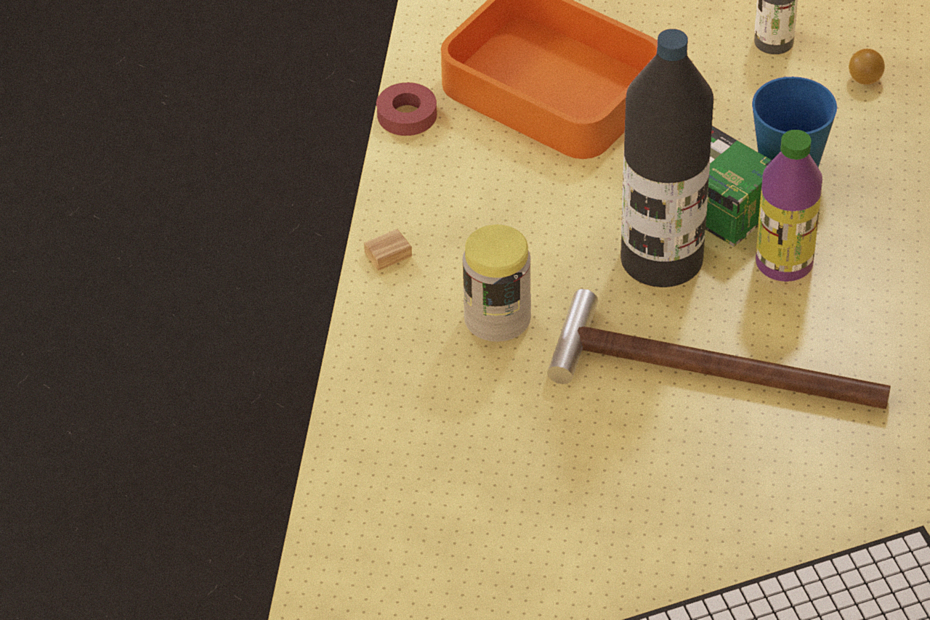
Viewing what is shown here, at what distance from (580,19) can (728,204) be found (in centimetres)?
35.0

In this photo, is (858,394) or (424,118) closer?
(858,394)

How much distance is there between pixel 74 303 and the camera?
4.004 meters

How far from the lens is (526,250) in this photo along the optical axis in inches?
109.76

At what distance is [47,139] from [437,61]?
1.248 meters

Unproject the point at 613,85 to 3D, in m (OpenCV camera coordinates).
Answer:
(0.167, -0.253, 3.109)

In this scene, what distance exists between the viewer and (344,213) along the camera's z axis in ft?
13.504

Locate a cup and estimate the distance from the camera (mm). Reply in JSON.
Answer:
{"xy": [793, 112], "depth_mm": 3010}

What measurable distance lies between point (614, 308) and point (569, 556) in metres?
0.328

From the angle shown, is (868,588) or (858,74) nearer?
(868,588)

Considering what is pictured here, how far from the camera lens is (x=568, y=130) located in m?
3.008

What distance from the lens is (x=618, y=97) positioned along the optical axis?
9.912 ft

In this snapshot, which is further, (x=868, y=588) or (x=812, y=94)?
(x=812, y=94)

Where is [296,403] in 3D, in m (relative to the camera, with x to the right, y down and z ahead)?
(-0.236, 0.131, 3.867)

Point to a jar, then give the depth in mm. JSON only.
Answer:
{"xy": [497, 283], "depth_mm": 2783}

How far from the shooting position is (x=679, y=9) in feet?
10.489

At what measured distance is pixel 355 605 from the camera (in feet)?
8.633

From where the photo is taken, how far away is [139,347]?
3.944 meters

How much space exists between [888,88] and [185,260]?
4.316ft
